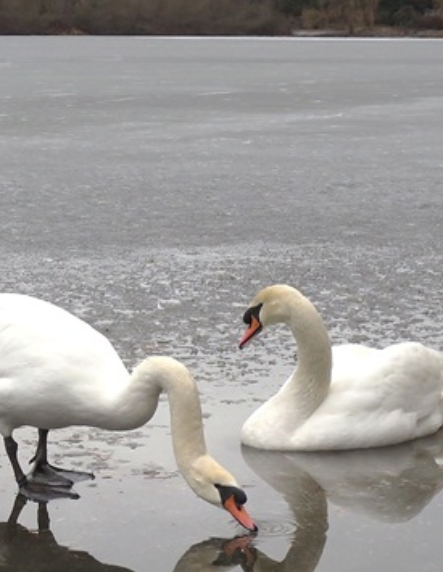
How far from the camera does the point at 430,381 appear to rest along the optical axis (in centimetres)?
567

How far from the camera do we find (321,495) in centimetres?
506

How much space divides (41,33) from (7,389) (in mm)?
67195

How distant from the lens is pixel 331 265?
8928 mm

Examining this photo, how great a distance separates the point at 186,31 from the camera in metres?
72.9

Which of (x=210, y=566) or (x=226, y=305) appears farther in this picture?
(x=226, y=305)

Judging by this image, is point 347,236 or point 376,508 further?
point 347,236

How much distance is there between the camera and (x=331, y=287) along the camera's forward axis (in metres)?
8.23

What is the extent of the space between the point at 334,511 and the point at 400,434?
0.82 m

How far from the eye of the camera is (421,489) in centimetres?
514

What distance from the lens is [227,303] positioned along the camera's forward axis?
25.7ft

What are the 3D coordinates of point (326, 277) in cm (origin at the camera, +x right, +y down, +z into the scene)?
(56, -4, 852)

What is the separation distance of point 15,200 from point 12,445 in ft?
23.1

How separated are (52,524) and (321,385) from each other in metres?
1.30

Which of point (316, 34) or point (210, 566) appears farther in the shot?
point (316, 34)

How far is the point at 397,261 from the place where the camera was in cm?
906

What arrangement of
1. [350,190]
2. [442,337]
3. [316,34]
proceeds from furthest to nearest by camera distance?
[316,34] → [350,190] → [442,337]

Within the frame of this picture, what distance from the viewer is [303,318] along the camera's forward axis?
550cm

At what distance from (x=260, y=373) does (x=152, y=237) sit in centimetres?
362

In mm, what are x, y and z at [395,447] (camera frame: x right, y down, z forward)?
(620, 574, 5663)

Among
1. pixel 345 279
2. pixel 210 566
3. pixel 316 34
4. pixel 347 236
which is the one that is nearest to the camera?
pixel 210 566

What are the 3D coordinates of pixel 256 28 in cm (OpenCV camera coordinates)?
(168, -1220, 7479)

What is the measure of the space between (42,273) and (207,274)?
35.3 inches
